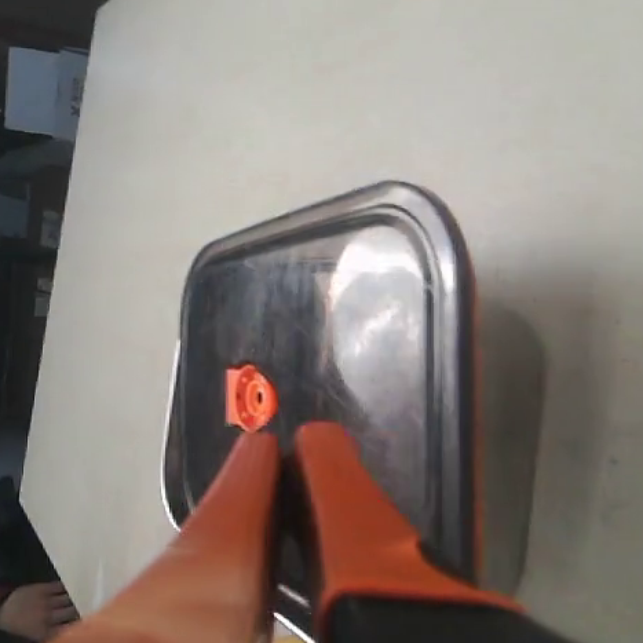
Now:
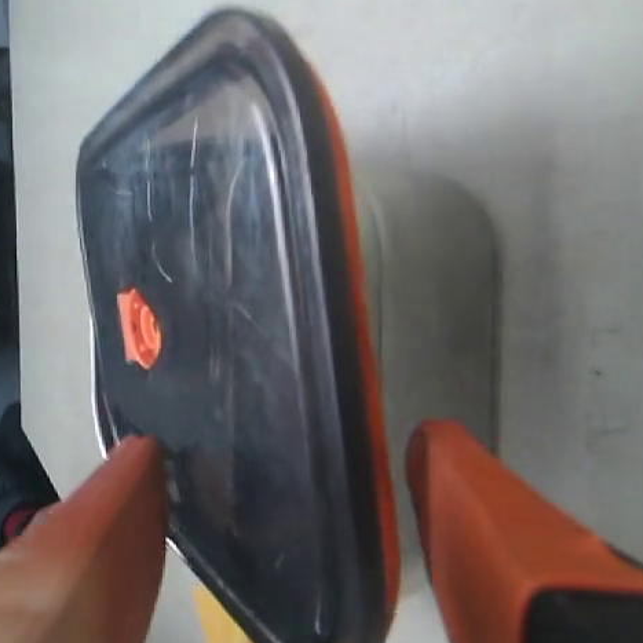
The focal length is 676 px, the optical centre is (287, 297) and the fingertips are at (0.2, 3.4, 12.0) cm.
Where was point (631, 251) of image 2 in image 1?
out of view
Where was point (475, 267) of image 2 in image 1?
[527, 375]
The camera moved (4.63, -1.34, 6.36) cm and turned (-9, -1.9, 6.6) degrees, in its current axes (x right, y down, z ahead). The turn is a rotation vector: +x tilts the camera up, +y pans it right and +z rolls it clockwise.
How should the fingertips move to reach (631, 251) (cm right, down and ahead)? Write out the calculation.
Match in image 1: out of view, so can't triangulate
Depth by eye ≈ 16.1 cm
Right of the camera = (x - centre x) * depth / focal length = (631 - 287) * 16.1 / 676 = 8.2 cm
Down from the camera = (y - centre y) * depth / focal length = (251 - 297) * 16.1 / 676 = -1.1 cm
From the fingertips = (right, down, depth) - fingertips = (8.2, -1.1, 16.1) - (0.2, 3.4, 12.0) = (8.0, -4.5, 4.1) cm
Would the fingertips close on that exact spot? no
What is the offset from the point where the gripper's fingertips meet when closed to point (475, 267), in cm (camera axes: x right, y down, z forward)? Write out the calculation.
Match in image 1: (527, 375)
Lens distortion: small
With the camera's turn undone = (527, 375) rotated by (9, 1.9, -6.6) degrees = (553, 239)
Disparity in x = 553 - 475 = 78 px
Pixels from centre = 553 - 287 = 266 px
Depth = (focal length * move right - pixels from centre * move ahead) / disparity = (676 * 4.63 - 266 * 6.36) / 78 = (3129.88 - 1691.76) / 78 = 1438.12 / 78 = 18.4 cm
Right of the camera = (x - centre x) * depth / focal length = (475 - 287) * 18.4 / 676 = 5.1 cm
Down from the camera = (y - centre y) * depth / focal length = (267 - 297) * 18.4 / 676 = -0.8 cm
From the fingertips = (right, down, depth) - fingertips = (5.1, -0.8, 18.4) - (0.2, 3.4, 12.0) = (4.9, -4.2, 6.4) cm
Would the fingertips close on that exact spot? no
